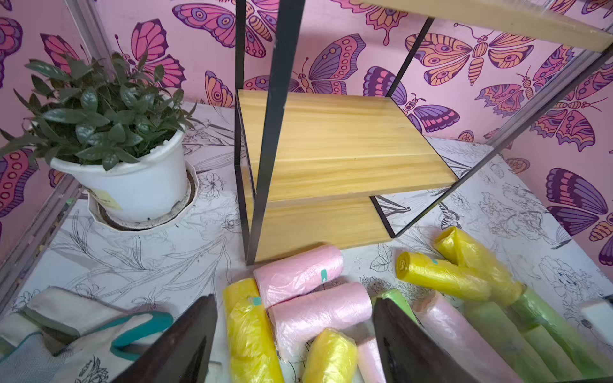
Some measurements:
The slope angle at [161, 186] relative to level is 83°.
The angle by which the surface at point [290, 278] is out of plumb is 76°.
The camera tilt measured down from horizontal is 49°.
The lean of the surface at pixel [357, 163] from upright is 90°.
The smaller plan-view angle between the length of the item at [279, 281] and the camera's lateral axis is 24°.
